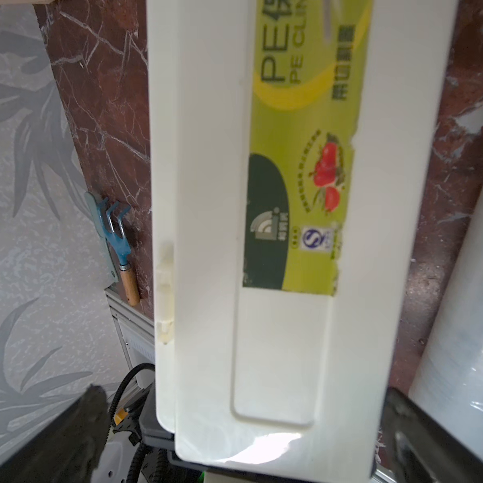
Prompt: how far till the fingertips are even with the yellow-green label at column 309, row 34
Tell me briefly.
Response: Estimated 1.9 cm.

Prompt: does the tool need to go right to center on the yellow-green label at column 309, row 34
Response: yep

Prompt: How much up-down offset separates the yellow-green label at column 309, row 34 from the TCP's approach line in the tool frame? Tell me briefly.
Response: 10.1 cm up relative to the gripper axis.

